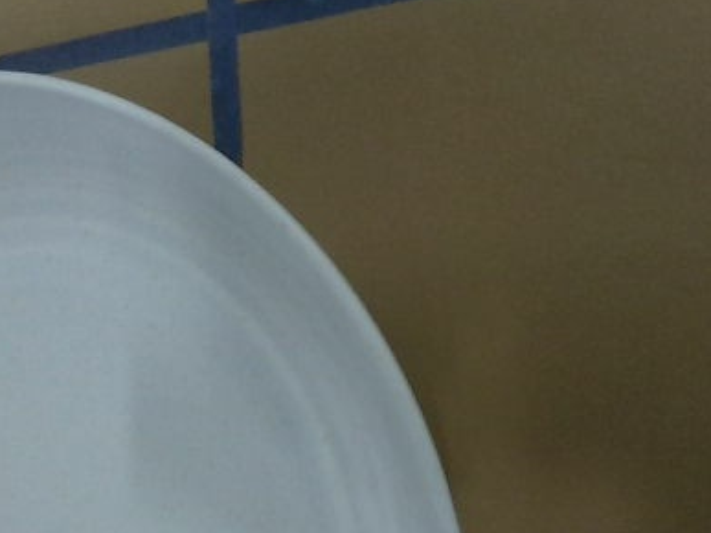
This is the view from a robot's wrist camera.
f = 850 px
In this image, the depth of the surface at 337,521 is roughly 0.178 m.
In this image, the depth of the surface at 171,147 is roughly 0.170 m.
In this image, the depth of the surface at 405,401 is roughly 0.162 m.
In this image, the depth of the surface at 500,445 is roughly 0.227 m.
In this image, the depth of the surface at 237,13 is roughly 0.264 m.
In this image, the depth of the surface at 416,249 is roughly 0.239 m.
